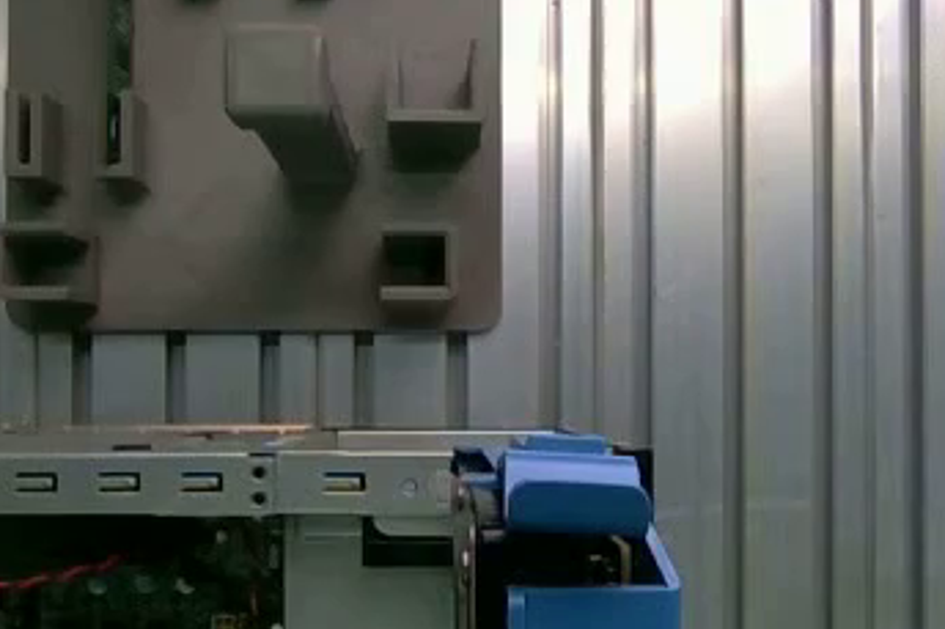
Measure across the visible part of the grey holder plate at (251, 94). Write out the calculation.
Real span ≈ 20.4 cm
Edge pixels: (9, 70), (498, 70)
Apparent span = 498 − 9 = 489 px
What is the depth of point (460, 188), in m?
0.46
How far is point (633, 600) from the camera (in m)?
0.12
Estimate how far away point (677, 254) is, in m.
0.47
